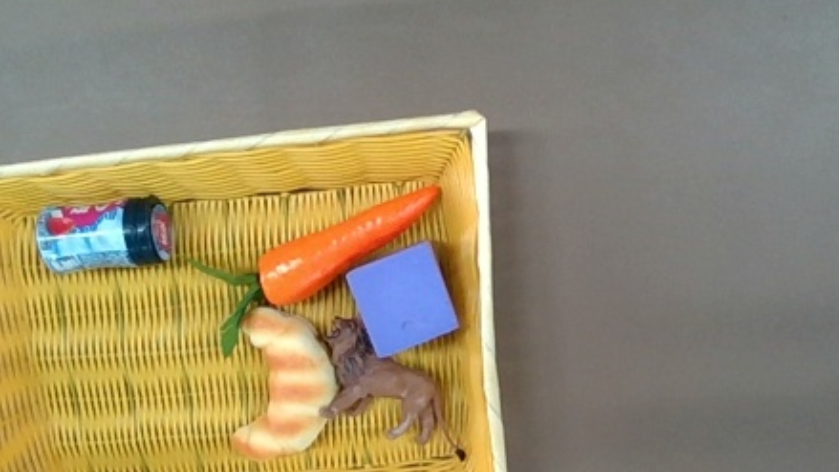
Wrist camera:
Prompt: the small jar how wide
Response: 4.2 centimetres

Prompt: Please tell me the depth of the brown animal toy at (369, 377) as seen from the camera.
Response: 53.4 centimetres

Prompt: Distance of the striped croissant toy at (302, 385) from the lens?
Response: 53.2 centimetres

